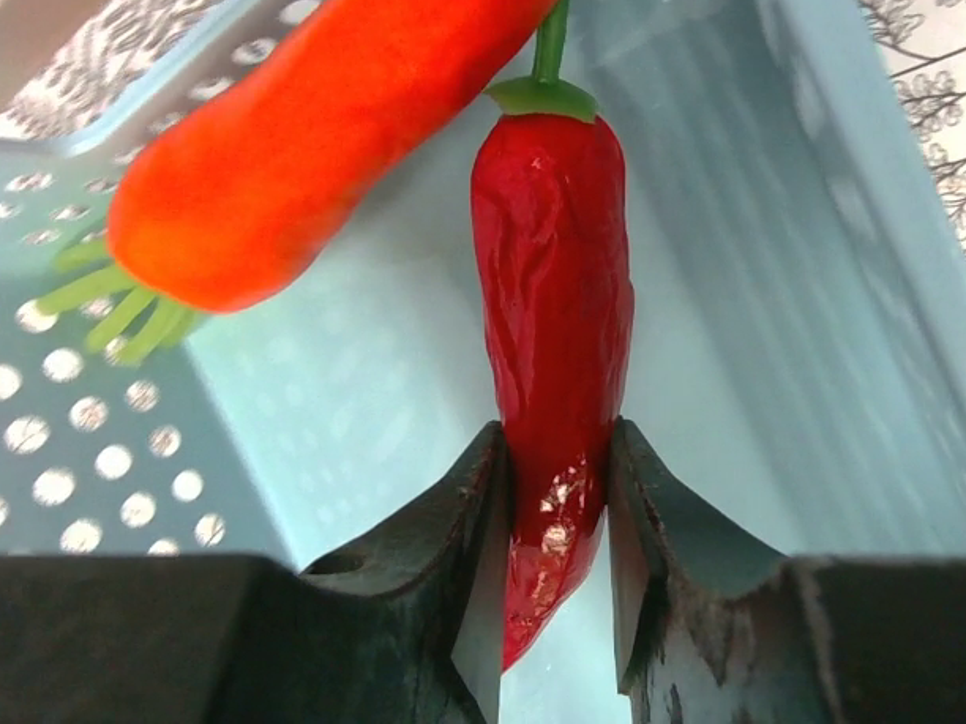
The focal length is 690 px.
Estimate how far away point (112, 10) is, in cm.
19.8
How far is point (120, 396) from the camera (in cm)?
19.7
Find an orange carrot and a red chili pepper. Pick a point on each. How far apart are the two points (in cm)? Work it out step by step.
Orange carrot: pixel (316, 125), depth: about 11.3 cm
Red chili pepper: pixel (550, 314), depth: about 11.1 cm
Offset across the image: about 5.0 cm
Depth offset = 11.3 - 11.1 = 0.2 cm
Total distance = sqrt(offset across the image^2 + depth offset^2) = sqrt(5.0^2 + 0.2^2) = 5.0 cm
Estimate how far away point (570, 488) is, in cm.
12.6
